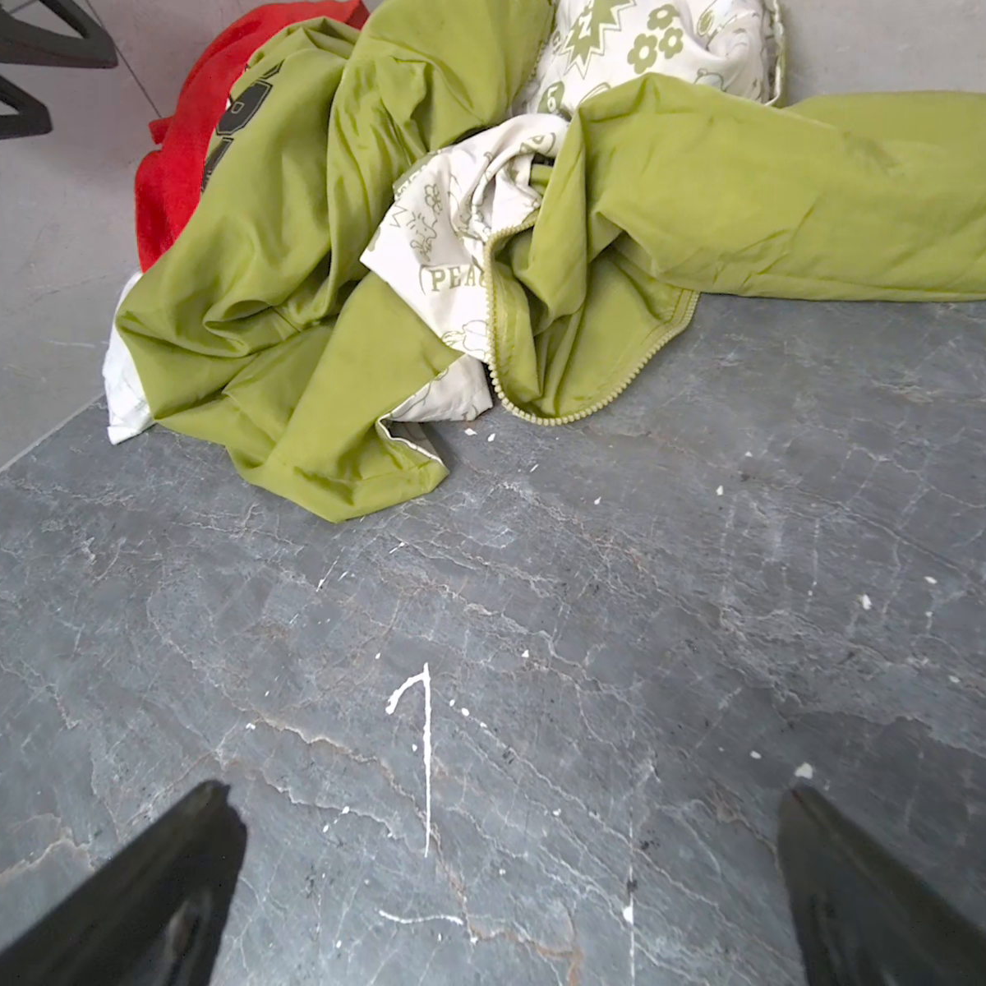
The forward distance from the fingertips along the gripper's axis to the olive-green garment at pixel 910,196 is 21.6 centimetres.
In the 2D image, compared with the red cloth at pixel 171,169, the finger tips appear lower.
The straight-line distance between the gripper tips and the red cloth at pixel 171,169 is 40.6 centimetres.
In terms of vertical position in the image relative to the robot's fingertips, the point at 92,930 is further down.
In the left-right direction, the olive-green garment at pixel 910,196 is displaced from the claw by 18.6 centimetres right.
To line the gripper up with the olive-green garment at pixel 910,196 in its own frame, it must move 8.7 centimetres up.
